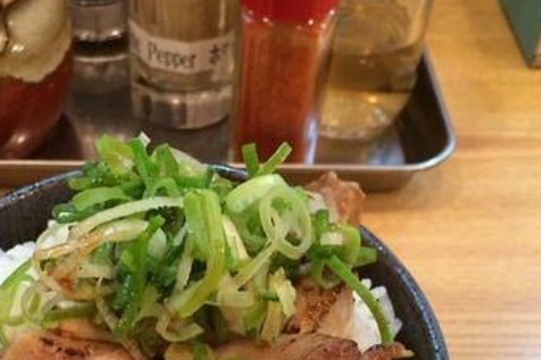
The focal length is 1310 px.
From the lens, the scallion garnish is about 28.9 cm away.
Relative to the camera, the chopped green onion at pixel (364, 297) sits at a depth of 30.2 cm.
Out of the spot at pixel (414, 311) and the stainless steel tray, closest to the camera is the spot at pixel (414, 311).
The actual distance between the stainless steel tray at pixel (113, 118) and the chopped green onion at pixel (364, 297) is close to 17.2 cm.
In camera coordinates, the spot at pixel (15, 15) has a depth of 38.5 cm.
